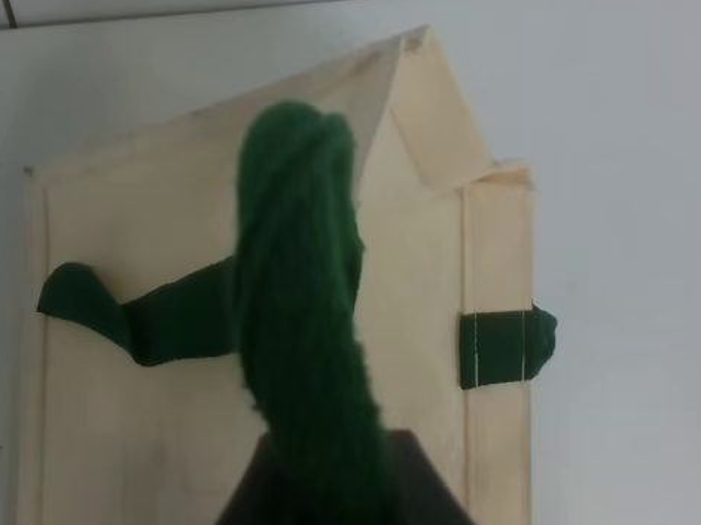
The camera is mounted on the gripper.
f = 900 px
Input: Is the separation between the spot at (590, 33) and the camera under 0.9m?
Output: yes
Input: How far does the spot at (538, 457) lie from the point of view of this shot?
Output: Its depth is about 49.7cm.
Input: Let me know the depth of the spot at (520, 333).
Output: Roughly 50.1cm.
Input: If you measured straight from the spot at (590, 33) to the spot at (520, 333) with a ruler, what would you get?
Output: Around 19.6cm, point to point.
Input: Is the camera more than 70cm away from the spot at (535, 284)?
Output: no
